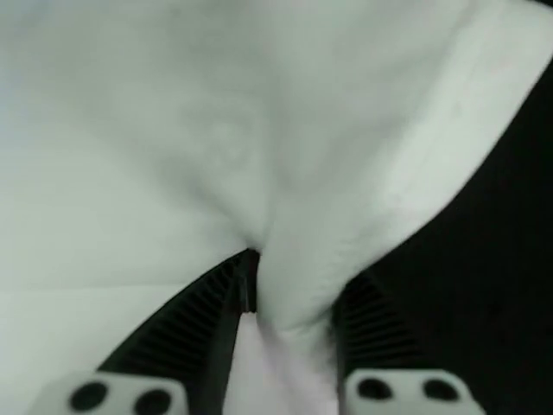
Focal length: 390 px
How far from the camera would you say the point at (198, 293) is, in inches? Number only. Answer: 4.7
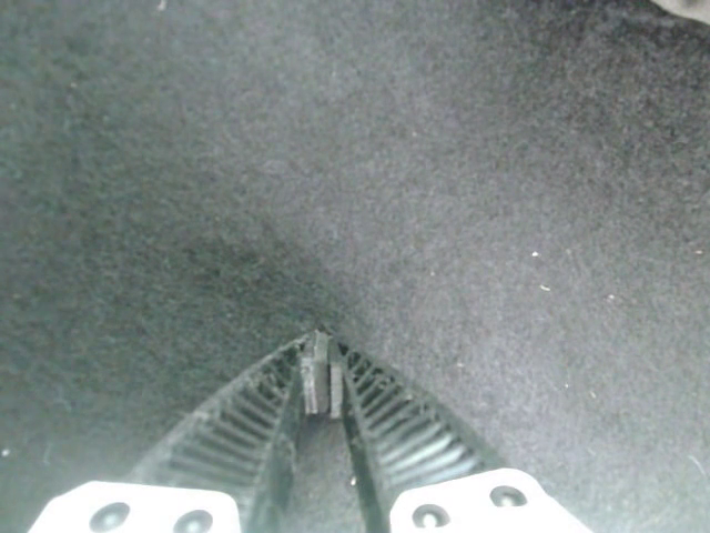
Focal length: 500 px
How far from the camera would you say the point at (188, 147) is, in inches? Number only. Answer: 6.4
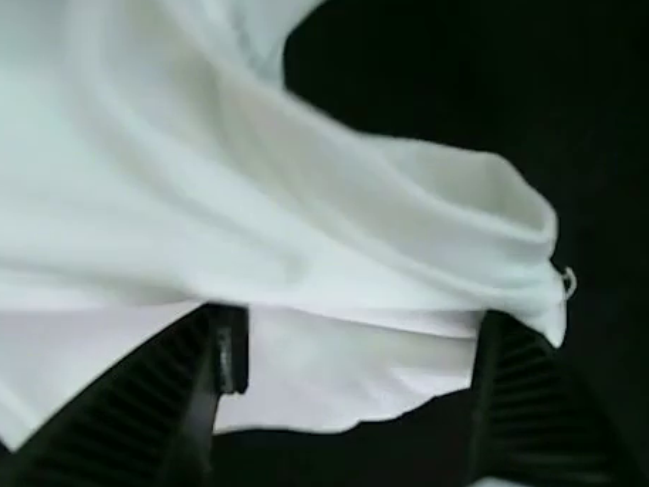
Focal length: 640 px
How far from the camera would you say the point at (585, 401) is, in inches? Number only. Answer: 4.2
